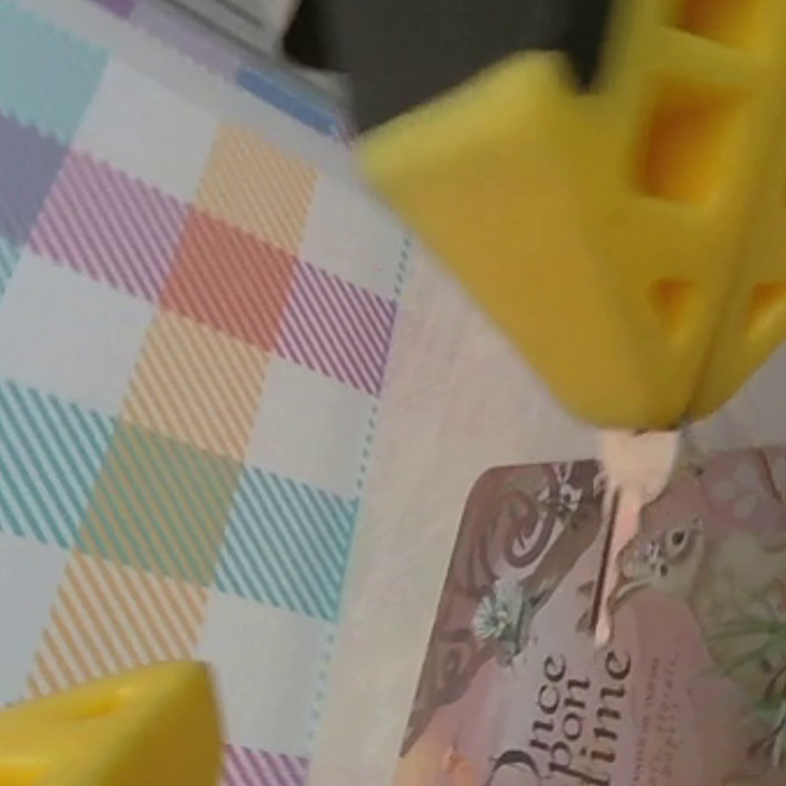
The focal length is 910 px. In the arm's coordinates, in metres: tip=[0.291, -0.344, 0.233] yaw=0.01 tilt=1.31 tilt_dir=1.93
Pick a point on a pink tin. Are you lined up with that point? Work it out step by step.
Pink tin: pixel (673, 736)
Going straight down, the gripper lands: right of the picture
Gap right in the picture ≈ -0.094 m
Gap up in the picture ≈ 0.045 m
Picture right, in the arm's axes = (cos(yaw), sin(yaw)) = (cos(0.01), sin(0.01)) = (1.000, 0.010)
Picture up, in the arm's axes = (-sin(yaw), cos(yaw)) = (-0.010, 1.000)
Move = gap right * picture right + gap up * picture up = -0.094 * (1.000, 0.010) + 0.045 * (-0.010, 1.000) = (-0.094, 0.044) m
New position = tip + move = (0.291, -0.344) + (-0.094, 0.044) = (0.197, -0.300) m
Distance to move = sqrt((-0.094)^2 + 0.044^2) = 0.104 m
Lined up (within 0.02 m)? 0.104 >= 0.02, so no
